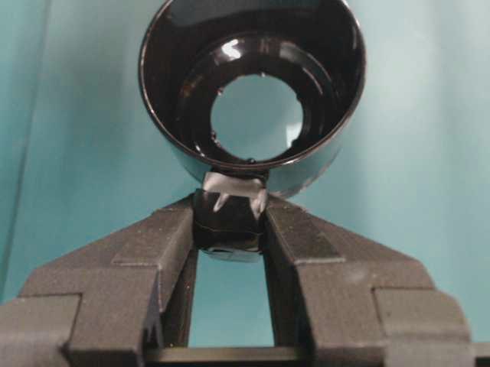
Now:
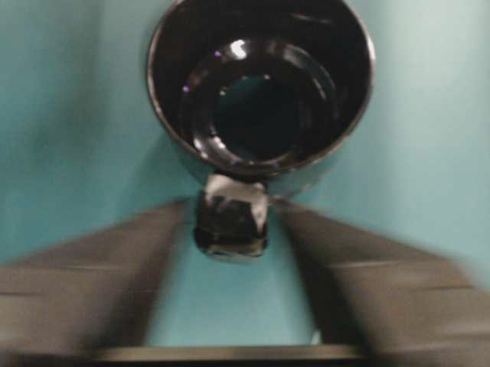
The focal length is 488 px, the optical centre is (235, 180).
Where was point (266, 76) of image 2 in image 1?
moved
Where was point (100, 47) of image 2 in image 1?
[119, 83]
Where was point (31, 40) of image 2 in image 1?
[61, 79]
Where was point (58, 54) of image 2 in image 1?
[84, 89]
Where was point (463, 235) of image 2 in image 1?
[427, 232]
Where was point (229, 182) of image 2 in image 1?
[226, 179]
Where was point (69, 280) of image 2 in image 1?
on the gripper
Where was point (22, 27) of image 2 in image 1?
[54, 68]
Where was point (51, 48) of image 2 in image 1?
[78, 85]
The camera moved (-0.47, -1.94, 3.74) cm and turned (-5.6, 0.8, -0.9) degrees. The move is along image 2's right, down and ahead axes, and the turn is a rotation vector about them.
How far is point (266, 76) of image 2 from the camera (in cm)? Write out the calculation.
In image 1: it moved, so can't triangulate
Depth by eye ≈ 19.9 cm
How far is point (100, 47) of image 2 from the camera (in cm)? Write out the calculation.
In image 1: (119, 83)
Lens distortion: small
Corrected for the turn = (119, 83) rotated by (5.6, -0.8, 0.9) degrees = (111, 30)
Shift in y = 30 − 47 = -17 px
Pixels from centre = 30 − 180 = -150 px
Depth = (focal length × move down − pixels from centre × move ahead) ÷ shift = (488 × (-1.94) − (-150) × 3.74) ÷ (-17) = (-946.72 − (-561)) ÷ (-17) = -385.72 ÷ (-17) = 22.7 cm
